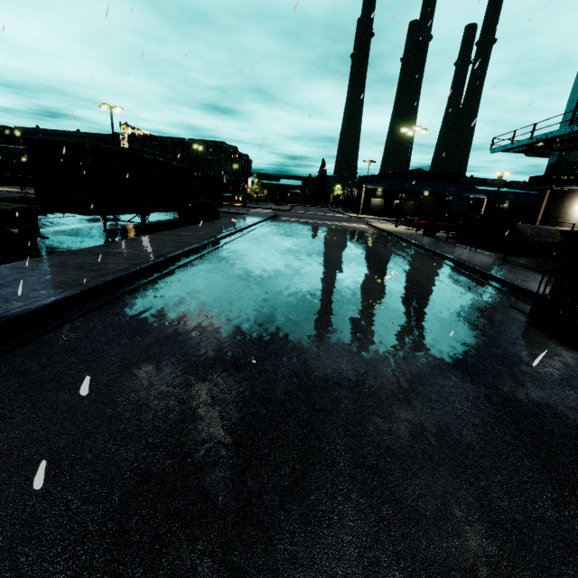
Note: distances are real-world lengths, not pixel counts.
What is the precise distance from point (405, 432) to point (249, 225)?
749 inches

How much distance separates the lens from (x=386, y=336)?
219 inches

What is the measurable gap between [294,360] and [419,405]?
179cm

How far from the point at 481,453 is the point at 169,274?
7862 mm

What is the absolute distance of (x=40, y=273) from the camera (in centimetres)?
654

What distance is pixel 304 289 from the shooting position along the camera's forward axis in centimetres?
801

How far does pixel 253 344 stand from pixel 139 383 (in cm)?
177

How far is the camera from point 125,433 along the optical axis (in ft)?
9.47

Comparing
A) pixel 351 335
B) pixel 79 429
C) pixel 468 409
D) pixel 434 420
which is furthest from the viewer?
pixel 351 335

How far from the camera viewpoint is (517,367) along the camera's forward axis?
486cm

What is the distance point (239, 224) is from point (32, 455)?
19.1 meters

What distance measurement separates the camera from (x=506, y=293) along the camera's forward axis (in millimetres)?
9461

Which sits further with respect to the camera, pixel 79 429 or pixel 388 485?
pixel 79 429

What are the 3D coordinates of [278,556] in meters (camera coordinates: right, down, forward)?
(-0.07, 1.86, 2.01)

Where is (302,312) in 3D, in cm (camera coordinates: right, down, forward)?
(29, 51, 639)

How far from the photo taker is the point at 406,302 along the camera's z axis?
7723 mm

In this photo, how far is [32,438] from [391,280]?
9.42m

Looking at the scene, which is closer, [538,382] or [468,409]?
[468,409]

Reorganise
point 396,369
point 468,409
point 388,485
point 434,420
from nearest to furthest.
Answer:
point 388,485 < point 434,420 < point 468,409 < point 396,369

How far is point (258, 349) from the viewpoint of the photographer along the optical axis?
466 cm

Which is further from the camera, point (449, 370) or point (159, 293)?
point (159, 293)

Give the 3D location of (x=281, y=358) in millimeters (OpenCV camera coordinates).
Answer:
(-118, 1080, 4461)

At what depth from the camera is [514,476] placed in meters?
2.80
